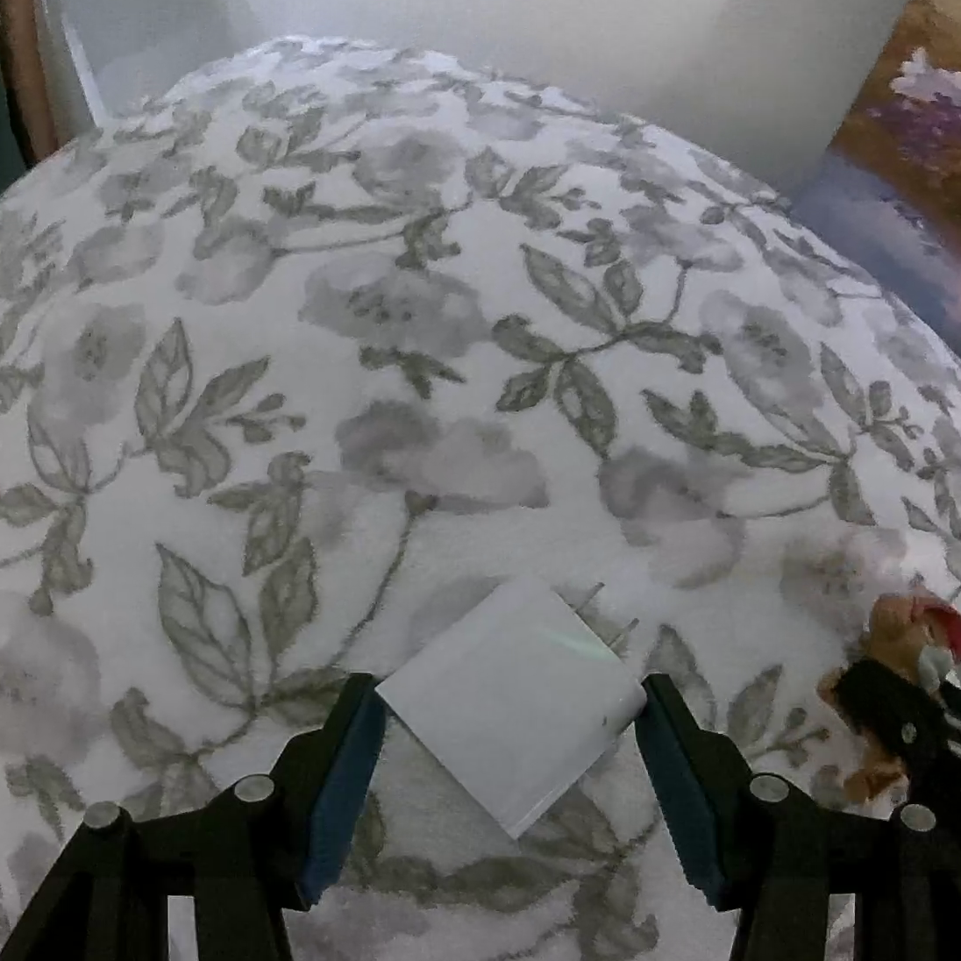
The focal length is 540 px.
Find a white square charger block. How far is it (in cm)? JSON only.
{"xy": [515, 698], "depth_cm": 10.7}
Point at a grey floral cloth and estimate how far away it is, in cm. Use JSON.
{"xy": [349, 338], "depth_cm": 18.4}
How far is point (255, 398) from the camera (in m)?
0.17
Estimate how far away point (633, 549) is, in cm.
16.9
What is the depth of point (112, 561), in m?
0.14
